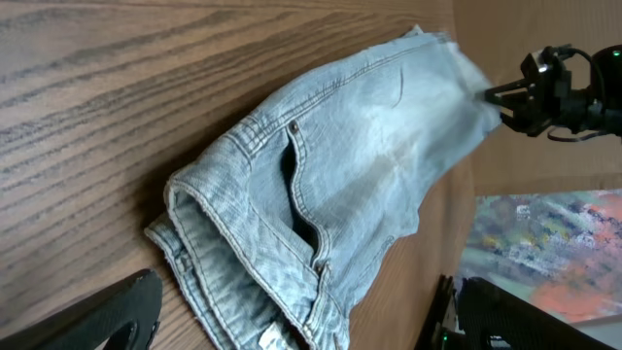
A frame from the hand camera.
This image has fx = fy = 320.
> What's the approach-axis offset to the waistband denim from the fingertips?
13.2 cm.
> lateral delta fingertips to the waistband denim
Left by 1.2 cm.
